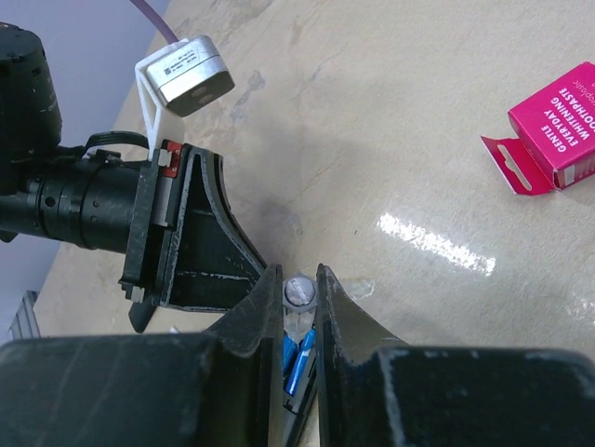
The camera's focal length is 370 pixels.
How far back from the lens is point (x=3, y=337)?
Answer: 0.660 m.
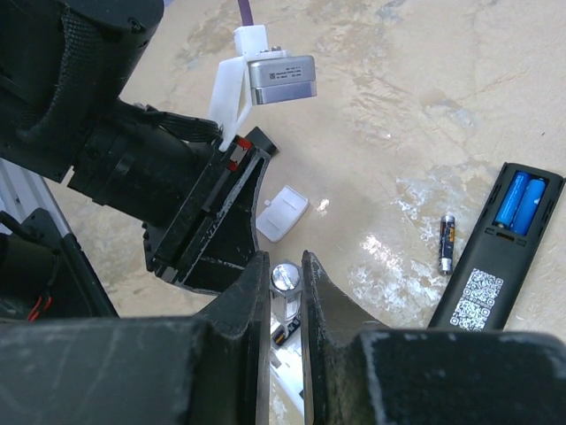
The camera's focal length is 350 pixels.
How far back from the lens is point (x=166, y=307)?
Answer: 0.324 m.
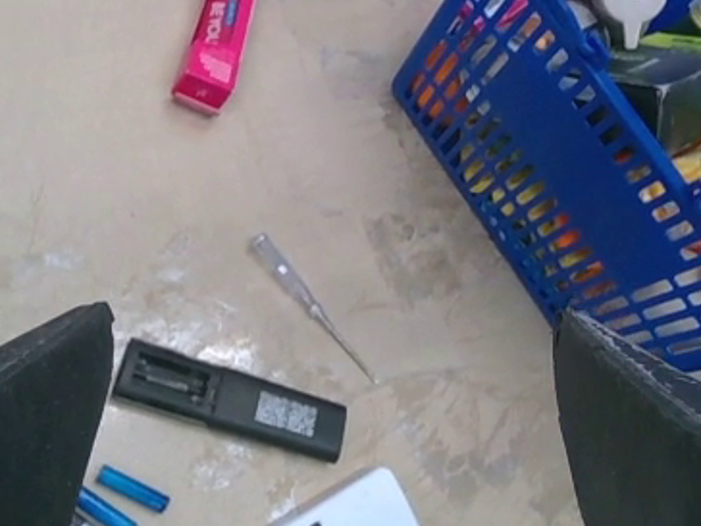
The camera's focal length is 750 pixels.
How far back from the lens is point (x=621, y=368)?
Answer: 0.110 m.
